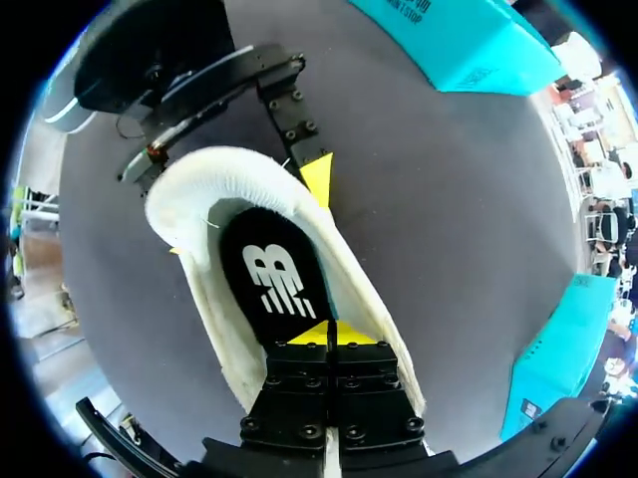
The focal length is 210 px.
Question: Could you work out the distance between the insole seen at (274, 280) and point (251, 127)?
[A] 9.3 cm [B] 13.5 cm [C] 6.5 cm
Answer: [B] 13.5 cm

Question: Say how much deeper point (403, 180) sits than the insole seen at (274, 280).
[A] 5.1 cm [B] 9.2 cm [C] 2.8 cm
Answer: [A] 5.1 cm

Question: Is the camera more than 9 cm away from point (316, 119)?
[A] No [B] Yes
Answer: [B] Yes

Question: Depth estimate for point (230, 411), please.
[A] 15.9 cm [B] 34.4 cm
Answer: [A] 15.9 cm

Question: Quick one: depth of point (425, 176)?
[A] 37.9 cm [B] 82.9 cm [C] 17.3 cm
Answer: [C] 17.3 cm

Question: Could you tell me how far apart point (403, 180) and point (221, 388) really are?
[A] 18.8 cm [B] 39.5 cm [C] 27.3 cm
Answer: [C] 27.3 cm

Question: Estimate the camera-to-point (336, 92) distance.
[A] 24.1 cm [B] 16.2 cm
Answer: [B] 16.2 cm

